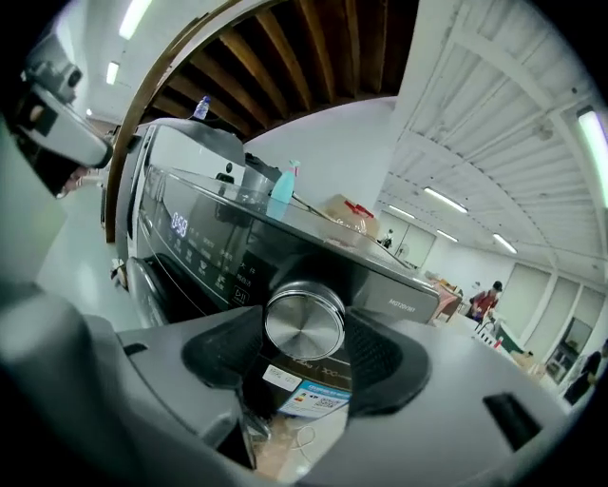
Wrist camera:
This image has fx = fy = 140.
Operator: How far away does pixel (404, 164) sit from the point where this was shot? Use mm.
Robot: Close to 2603 millimetres.
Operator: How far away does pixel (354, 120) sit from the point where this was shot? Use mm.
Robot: Close to 1319 millimetres.
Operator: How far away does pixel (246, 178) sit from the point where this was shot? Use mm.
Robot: Close to 1097 millimetres.
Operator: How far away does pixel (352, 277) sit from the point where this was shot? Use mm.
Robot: Close to 105 millimetres.
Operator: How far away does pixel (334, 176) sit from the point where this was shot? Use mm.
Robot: Close to 1548 millimetres.
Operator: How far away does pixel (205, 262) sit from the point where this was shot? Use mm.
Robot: Close to 134 millimetres.
